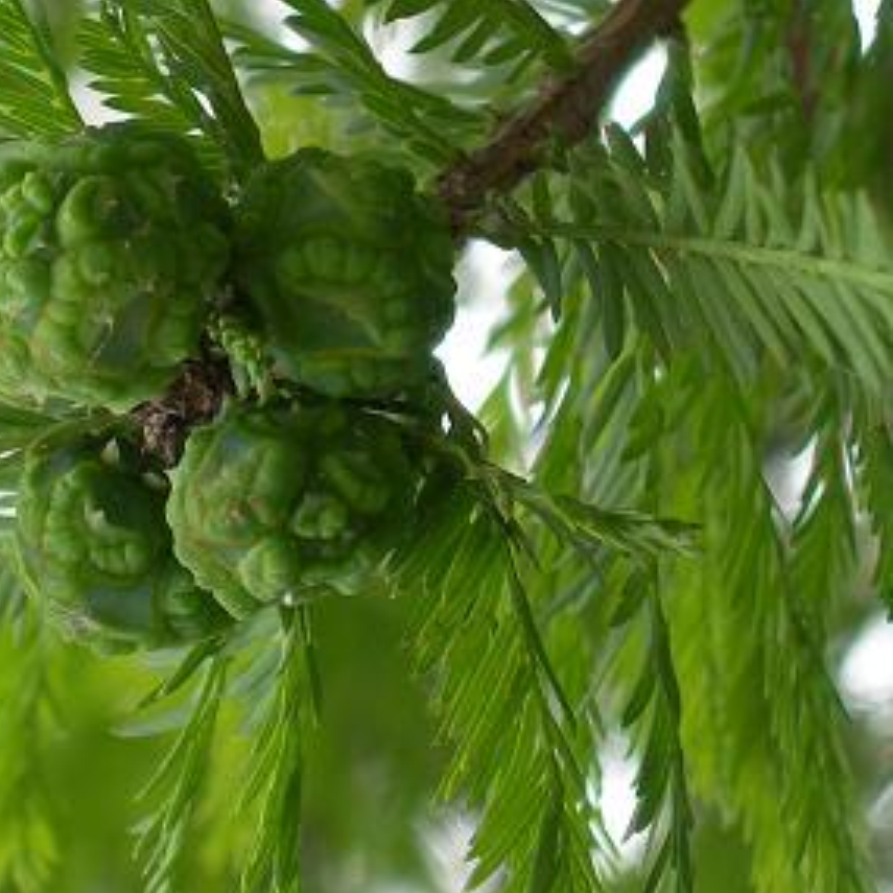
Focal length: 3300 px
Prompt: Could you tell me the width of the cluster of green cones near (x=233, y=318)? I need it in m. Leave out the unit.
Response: 0.040

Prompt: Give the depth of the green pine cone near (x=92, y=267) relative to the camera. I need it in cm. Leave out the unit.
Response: 26.5

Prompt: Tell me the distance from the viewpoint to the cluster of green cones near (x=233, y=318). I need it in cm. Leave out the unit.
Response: 27.9

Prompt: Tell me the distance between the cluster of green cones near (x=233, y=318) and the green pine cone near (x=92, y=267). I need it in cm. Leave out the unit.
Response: 1.8

